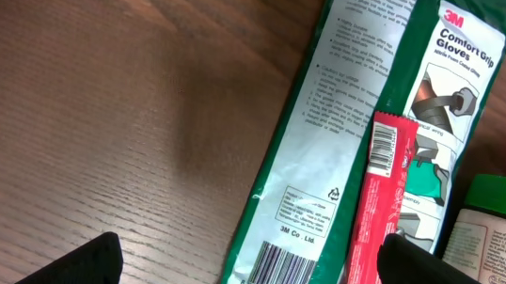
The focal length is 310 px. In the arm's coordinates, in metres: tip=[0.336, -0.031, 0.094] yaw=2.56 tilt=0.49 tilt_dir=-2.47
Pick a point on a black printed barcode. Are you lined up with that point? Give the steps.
Black printed barcode: pixel (281, 272)
Where the gripper would land: (219, 194)
Gap right in the picture ≈ 0.039 m
Gap up in the picture ≈ -0.048 m
Picture right, in the arm's axes = (cos(yaw), sin(yaw)) = (cos(2.56), sin(2.56)) = (-0.836, 0.549)
Picture up, in the arm's axes = (-sin(yaw), cos(yaw)) = (-0.549, -0.836)
Move = gap right × picture right + gap up × picture up = 0.039 × (-0.836, 0.549) + (-0.048) × (-0.549, -0.836) = (-0.006, 0.062) m
Target = tip + move = (0.336, -0.031) + (-0.006, 0.062) = (0.330, 0.031) m
Distance to move = √((-0.006)² + 0.062²) = 0.062 m
Lined up (within 0.02 m)? 0.062 ≥ 0.02, so no
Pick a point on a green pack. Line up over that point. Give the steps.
Green pack: pixel (413, 32)
Where the gripper would land: (219, 194)
Gap right in the picture ≈ 0.124 m
Gap up in the picture ≈ 0.108 m
Picture right, in the arm's axes = (cos(yaw), sin(yaw)) = (cos(2.56), sin(2.56)) = (-0.836, 0.549)
Picture up, in the arm's axes = (-sin(yaw), cos(yaw)) = (-0.549, -0.836)
Move = gap right × picture right + gap up × picture up = 0.124 × (-0.836, 0.549) + 0.108 × (-0.549, -0.836) = (-0.163, -0.022) m
Target = tip + move = (0.336, -0.031) + (-0.163, -0.022) = (0.173, -0.053) m
Distance to move = √((-0.163)² + (-0.022)²) = 0.164 m
Lined up before the move (within 0.02 m)? 0.164 ≥ 0.02, so no
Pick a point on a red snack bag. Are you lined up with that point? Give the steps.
Red snack bag: pixel (394, 129)
Where the gripper would land: (219, 194)
Gap right in the picture ≈ 0.110 m
Gap up in the picture ≈ 0.044 m
Picture right, in the arm's axes = (cos(yaw), sin(yaw)) = (cos(2.56), sin(2.56)) = (-0.836, 0.549)
Picture up, in the arm's axes = (-sin(yaw), cos(yaw)) = (-0.549, -0.836)
Move = gap right × picture right + gap up × picture up = 0.110 × (-0.836, 0.549) + 0.044 × (-0.549, -0.836) = (-0.116, 0.024) m
Target = tip + move = (0.336, -0.031) + (-0.116, 0.024) = (0.220, -0.007) m
Distance to move = √((-0.116)² + 0.024²) = 0.118 m
Lined up (within 0.02 m)? 0.118 ≥ 0.02, so no
